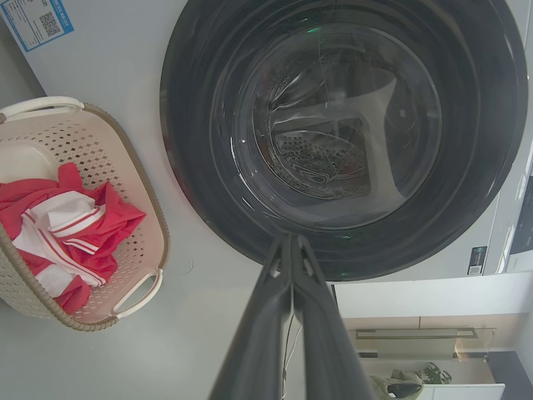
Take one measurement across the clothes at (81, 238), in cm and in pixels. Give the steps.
Real span ~ 17.6 cm
Endpoints: (22, 180), (114, 271)
Apparent span = sqrt((114 - 22)**2 + (271 - 180)**2) = 129 px
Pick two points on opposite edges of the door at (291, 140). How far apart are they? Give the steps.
Real span ~ 43.8 cm
Endpoints: (164, 140), (521, 140)
Apparent span = 521 - 164 = 357 px
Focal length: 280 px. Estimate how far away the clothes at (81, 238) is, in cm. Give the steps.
Depth = focal length * real span / apparent span = 280 * 17.6 / 129 = 38.2 cm
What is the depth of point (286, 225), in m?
0.428
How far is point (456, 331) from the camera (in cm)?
279.5
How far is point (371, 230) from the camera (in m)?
0.412
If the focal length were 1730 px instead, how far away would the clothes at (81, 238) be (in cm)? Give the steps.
Depth = focal length * real span / apparent span = 1730 * 17.6 / 129 = 236.0 cm
